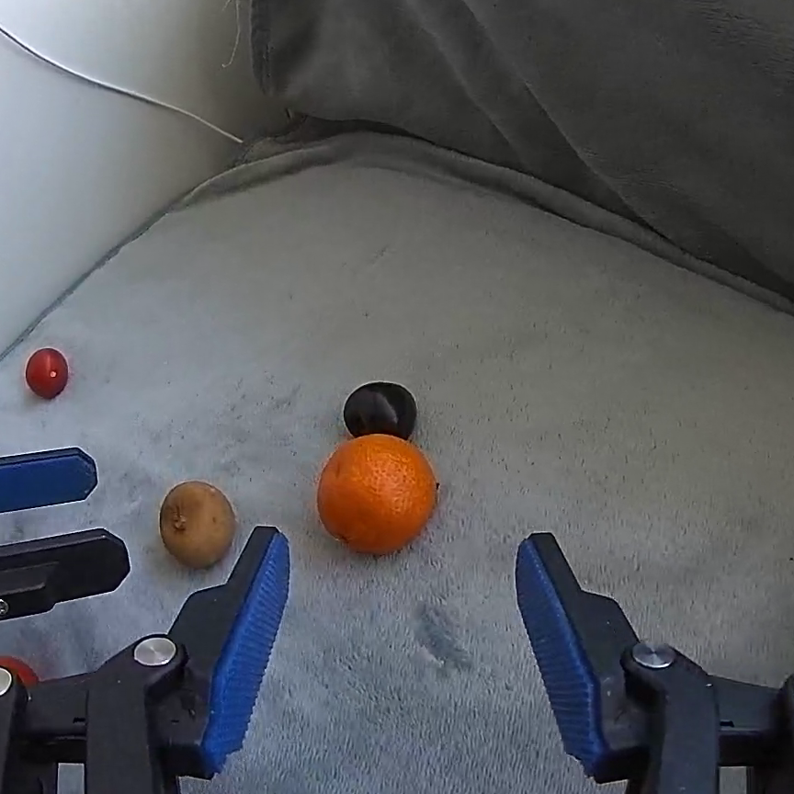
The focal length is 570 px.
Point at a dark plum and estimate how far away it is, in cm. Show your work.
Pixel: (381, 410)
Opposite edges: (343, 408), (416, 412)
Size in pixels = √((416 - 343)² + (412 - 408)²) = 73 px
Real size ≈ 2.5 cm
Distance = focal length · real size / size in pixels = 570 · 2.5 / 73 = 19.5 cm
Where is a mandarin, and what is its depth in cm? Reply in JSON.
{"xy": [377, 493], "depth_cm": 15.6}
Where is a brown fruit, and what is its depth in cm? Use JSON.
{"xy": [198, 525], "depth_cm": 16.9}
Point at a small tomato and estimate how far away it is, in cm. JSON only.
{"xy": [48, 370], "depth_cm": 24.5}
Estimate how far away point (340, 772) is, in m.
0.129
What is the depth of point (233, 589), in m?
0.095
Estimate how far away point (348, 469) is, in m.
0.162
